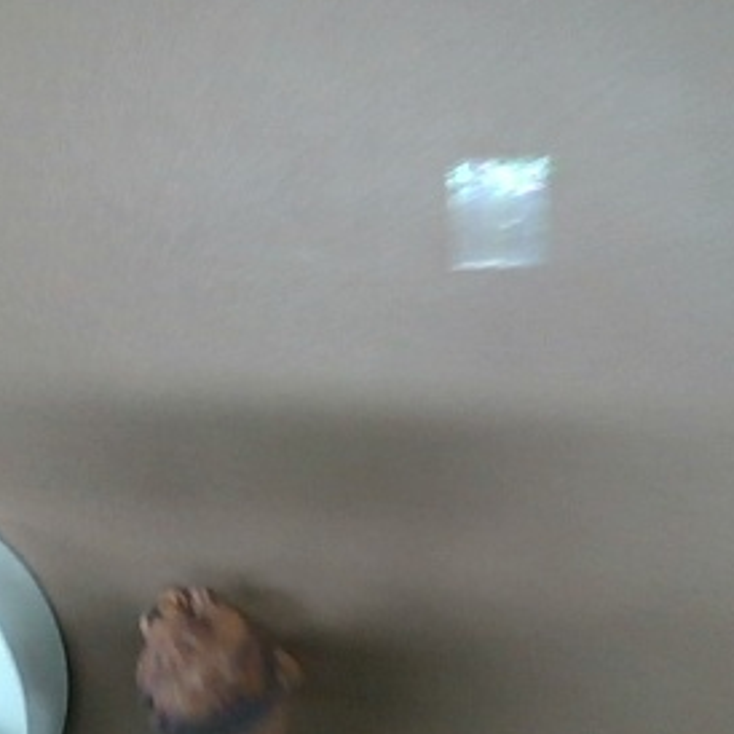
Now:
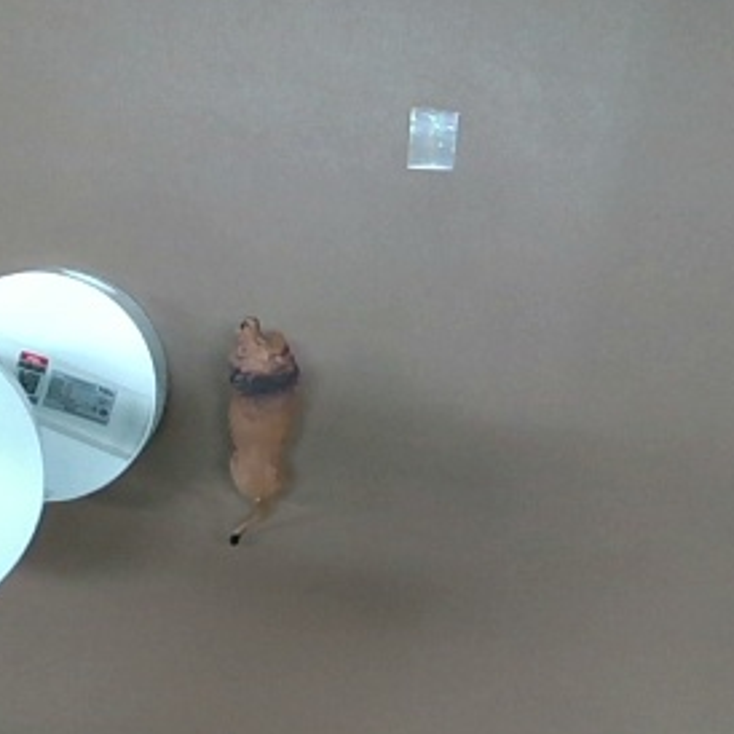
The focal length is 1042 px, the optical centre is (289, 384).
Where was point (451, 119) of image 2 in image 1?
[529, 173]
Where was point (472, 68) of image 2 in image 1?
[558, 79]
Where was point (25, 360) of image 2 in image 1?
out of view
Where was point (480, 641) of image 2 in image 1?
out of view
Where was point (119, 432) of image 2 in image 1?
out of view
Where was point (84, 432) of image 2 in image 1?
out of view
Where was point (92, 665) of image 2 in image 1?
out of view
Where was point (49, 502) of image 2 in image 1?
out of view
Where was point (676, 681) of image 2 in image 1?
out of view
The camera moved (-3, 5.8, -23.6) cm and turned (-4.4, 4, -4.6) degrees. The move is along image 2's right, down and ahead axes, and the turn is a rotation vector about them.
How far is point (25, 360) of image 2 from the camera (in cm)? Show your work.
In image 1: out of view, so can't triangulate
Depth: about 52.5 cm
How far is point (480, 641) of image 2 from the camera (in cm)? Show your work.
In image 1: out of view, so can't triangulate
Depth: about 57.2 cm
